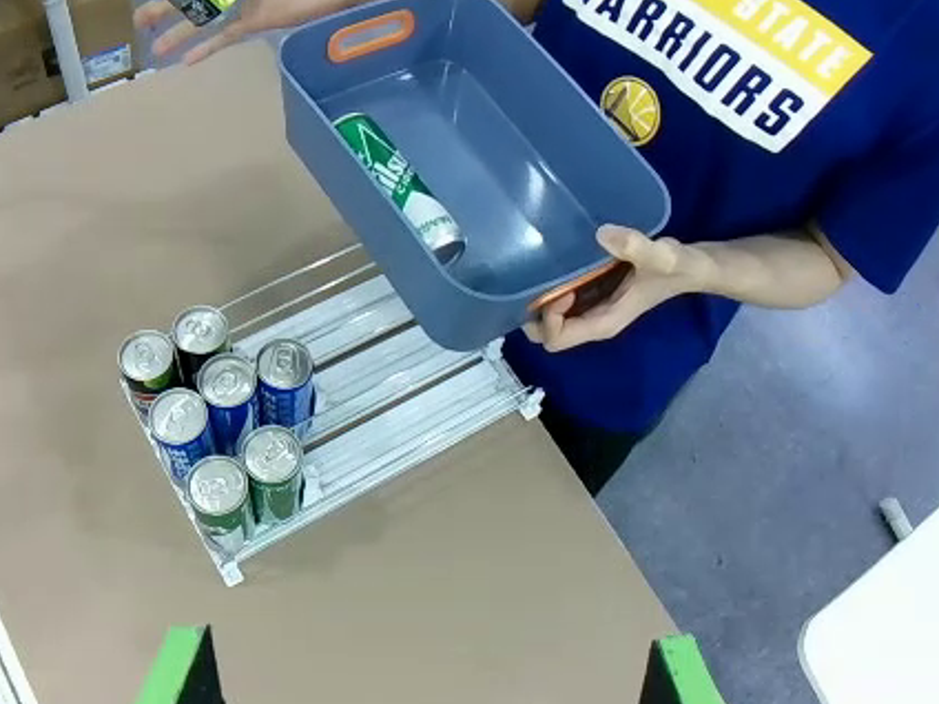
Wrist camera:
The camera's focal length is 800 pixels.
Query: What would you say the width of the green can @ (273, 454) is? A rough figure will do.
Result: I'd estimate 2 inches.
